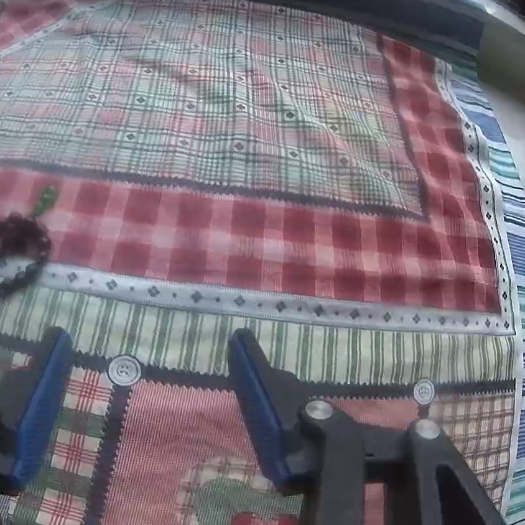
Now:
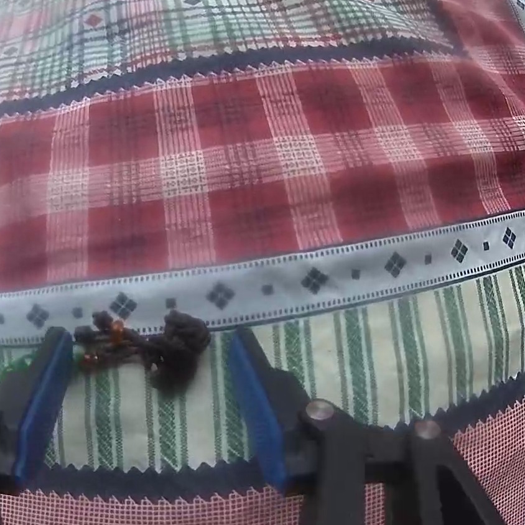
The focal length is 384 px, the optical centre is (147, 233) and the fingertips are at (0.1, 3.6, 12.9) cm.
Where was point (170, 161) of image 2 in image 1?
[268, 242]
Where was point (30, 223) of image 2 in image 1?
[196, 252]
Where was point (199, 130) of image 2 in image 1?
[282, 231]
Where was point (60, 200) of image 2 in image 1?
[213, 245]
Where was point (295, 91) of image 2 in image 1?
[330, 224]
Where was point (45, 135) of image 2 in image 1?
[206, 207]
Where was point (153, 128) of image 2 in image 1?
[262, 223]
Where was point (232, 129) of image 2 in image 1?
[298, 235]
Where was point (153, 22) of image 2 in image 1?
[272, 162]
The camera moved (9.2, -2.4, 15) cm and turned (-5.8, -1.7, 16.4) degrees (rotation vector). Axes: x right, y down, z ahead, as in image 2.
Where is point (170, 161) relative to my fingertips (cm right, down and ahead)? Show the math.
In image 1: (268, 242)
Lens distortion: too large to triangulate
Estimated depth ≈ 14.5 cm
Right of the camera = (x - centre x) × depth / focal length = (170 - 147) × 14.5 / 384 = 0.9 cm
Down from the camera = (y - centre y) × depth / focal length = (161 - 233) × 14.5 / 384 = -2.7 cm
Offset = (right, down, depth) - fingertips = (0.9, -2.7, 14.5) - (0.1, 3.6, 12.9) = (0.8, -6.3, 1.6) cm
Would closing now pinch that exact spot? no
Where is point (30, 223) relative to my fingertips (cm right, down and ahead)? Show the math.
In image 1: (196, 252)
Lens distortion: small
Without the rotation = (196, 252) rotated by (5.8, 1.7, -16.4) degrees = (205, 197)
Disparity in x = 205 - 30 = 175 px
Pixels from centre = 205 - 147 = 58 px
Depth = (focal length × move right - pixels from centre × move ahead) / disparity = (384 × 9.2 - 58 × 15) / 175 = (3532.8 - 870) / 175 = 2662.8 / 175 = 15.2 cm
Right of the camera ≈ -4.8 cm
Down from the camera ≈ -0.4 cm
Offset = (right, down, depth) - fingertips = (-4.8, -0.4, 15.2) - (0.1, 3.6, 12.9) = (-4.9, -4.0, 2.3) cm
Would closing now pinch that exact spot? no
